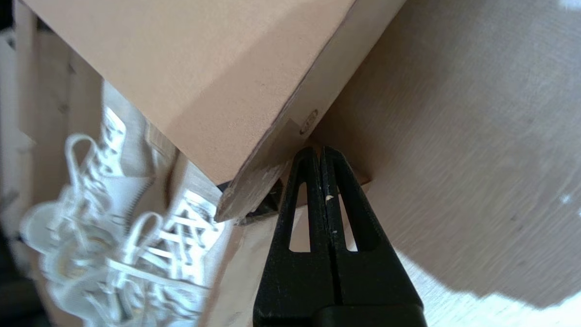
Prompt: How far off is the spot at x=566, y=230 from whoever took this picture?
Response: 14.5 centimetres

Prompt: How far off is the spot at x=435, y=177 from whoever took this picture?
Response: 18.4 centimetres

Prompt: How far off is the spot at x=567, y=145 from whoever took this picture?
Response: 14.4 centimetres

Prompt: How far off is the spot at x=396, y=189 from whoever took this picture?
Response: 19.8 centimetres

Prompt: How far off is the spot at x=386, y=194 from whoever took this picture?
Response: 20.2 centimetres

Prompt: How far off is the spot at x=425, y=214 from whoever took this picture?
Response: 18.9 centimetres

